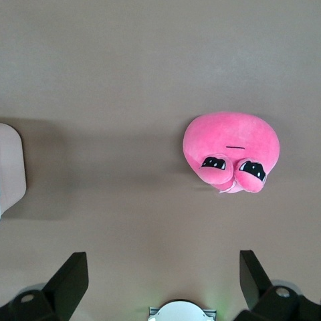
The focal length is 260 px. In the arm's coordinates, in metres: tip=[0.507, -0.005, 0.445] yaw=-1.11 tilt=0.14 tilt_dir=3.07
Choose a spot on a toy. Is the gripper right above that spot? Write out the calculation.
Toy: pixel (232, 143)
Where the gripper would land: (186, 149)
Offset right in the image ≈ 0.085 m
Offset up in the image ≈ 0.018 m
Image right, in the arm's axes = (cos(yaw), sin(yaw)) = (cos(-1.11), sin(-1.11)) = (0.445, -0.896)
Image up, in the arm's axes = (-sin(yaw), cos(yaw)) = (0.896, 0.445)
Move = offset right × image right + offset up × image up = 0.085 × (0.445, -0.896) + 0.018 × (0.896, 0.445) = (0.054, -0.068) m
Target = tip + move = (0.507, -0.005) + (0.054, -0.068) = (0.561, -0.073) m
Length of the move = √(0.054² + (-0.068)²) = 0.087 m
Lined up (within 0.02 m)? 0.087 ≥ 0.02, so no
